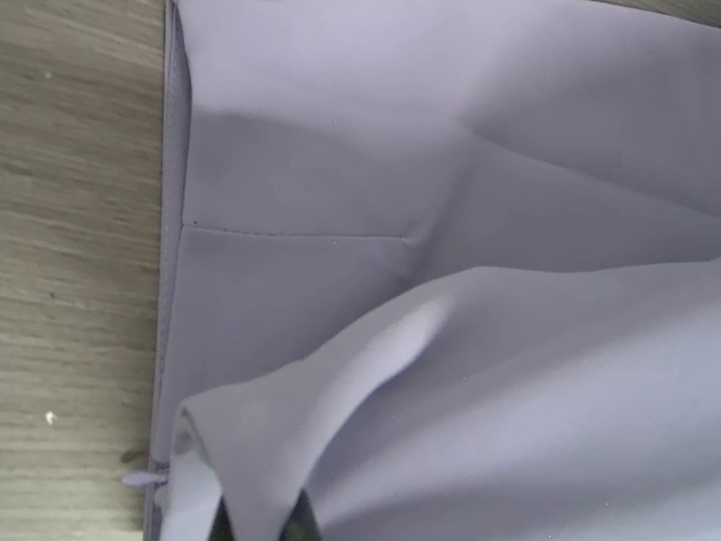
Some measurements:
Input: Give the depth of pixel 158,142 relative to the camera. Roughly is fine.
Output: about 180 mm
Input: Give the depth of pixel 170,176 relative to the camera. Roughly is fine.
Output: about 183 mm
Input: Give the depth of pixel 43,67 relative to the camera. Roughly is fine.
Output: about 160 mm
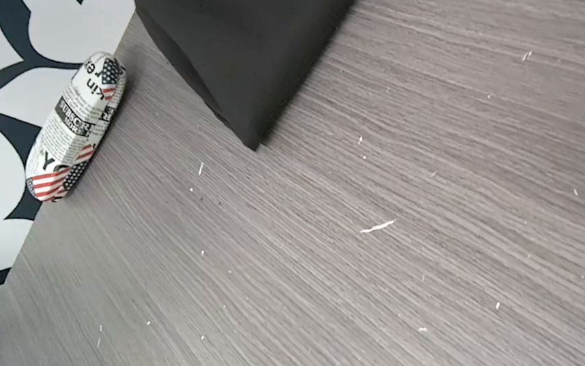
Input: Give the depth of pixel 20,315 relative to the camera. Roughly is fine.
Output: about 565 mm
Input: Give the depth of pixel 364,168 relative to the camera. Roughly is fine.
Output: about 286 mm
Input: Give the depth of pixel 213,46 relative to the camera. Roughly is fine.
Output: about 357 mm
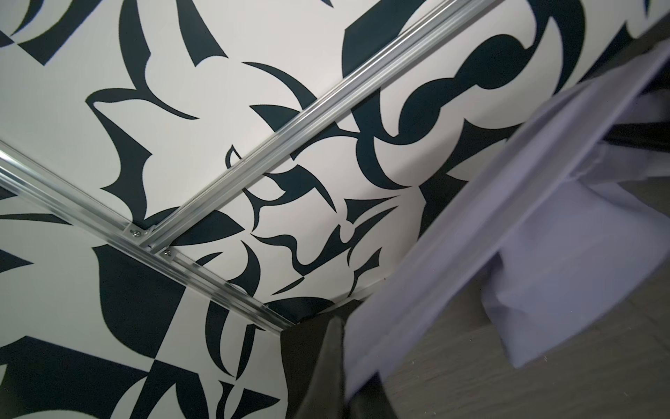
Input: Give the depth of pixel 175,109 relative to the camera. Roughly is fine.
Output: about 335 mm
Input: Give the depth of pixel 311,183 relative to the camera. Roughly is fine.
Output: about 436 mm
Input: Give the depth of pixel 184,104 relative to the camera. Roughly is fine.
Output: about 333 mm
